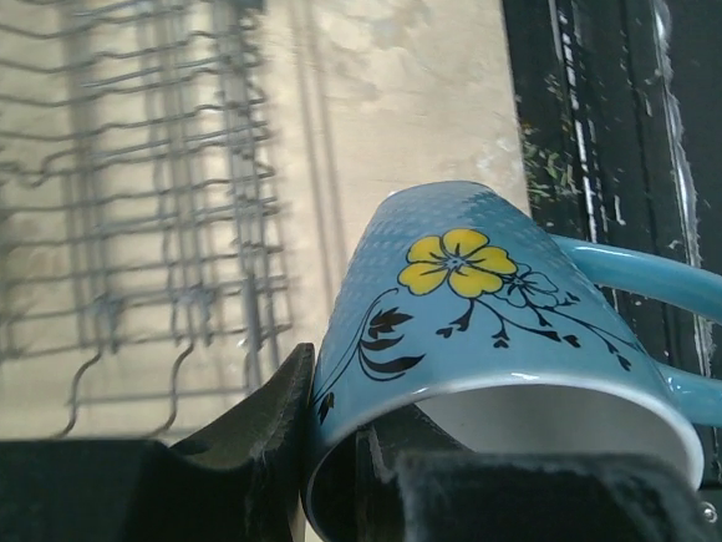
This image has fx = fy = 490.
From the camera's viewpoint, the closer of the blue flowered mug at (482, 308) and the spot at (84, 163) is the blue flowered mug at (482, 308).
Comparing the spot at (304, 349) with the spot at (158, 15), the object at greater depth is the spot at (158, 15).
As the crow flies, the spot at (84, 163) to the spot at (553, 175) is 375 mm.
